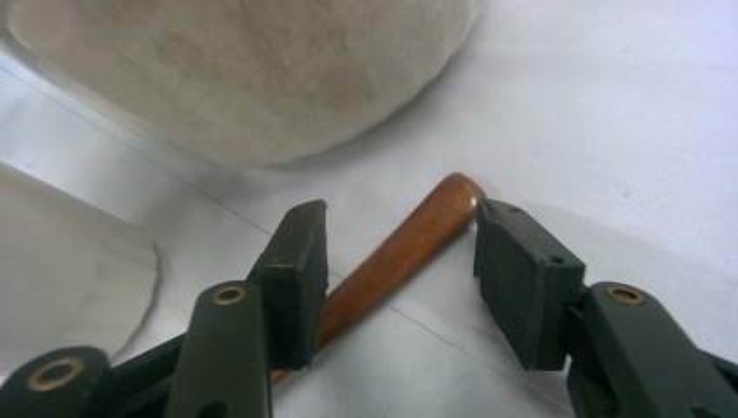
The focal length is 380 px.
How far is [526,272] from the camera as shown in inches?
2.79

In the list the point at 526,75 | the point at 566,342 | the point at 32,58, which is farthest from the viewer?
the point at 526,75

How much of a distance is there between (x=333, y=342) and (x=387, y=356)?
0.71 inches

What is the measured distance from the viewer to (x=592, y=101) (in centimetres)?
12.2

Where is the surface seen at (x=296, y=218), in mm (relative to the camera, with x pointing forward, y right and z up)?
(94, -18, -3)

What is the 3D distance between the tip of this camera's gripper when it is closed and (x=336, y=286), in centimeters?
3.0

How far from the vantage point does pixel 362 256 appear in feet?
0.417

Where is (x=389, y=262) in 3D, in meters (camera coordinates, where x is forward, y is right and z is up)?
(0.116, 0.006, -0.016)

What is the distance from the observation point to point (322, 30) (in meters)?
0.092

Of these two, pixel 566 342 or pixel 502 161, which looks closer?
pixel 566 342

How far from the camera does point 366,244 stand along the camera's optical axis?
0.128 metres

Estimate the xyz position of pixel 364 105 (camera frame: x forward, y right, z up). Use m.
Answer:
(0.119, -0.001, 0.032)

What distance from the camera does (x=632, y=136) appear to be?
0.113 meters

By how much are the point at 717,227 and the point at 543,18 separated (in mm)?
94

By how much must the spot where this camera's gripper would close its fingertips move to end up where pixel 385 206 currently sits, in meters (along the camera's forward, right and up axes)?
(0.020, -0.003, 0.007)

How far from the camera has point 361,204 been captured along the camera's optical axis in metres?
0.136

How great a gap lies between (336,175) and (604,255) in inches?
3.61

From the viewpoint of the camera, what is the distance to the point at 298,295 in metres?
0.073

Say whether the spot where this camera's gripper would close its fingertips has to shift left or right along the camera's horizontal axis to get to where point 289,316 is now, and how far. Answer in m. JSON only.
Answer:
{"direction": "left", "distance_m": 0.024}

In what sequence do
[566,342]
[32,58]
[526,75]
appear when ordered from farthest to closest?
[526,75]
[32,58]
[566,342]

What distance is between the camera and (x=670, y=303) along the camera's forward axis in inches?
3.63

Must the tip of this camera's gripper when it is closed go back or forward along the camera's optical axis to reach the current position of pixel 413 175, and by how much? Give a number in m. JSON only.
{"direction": "forward", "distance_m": 0.022}

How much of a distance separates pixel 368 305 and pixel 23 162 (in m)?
0.265

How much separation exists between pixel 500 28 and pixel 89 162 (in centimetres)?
22.8

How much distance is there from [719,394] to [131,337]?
0.544 feet

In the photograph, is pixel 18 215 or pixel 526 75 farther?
pixel 526 75
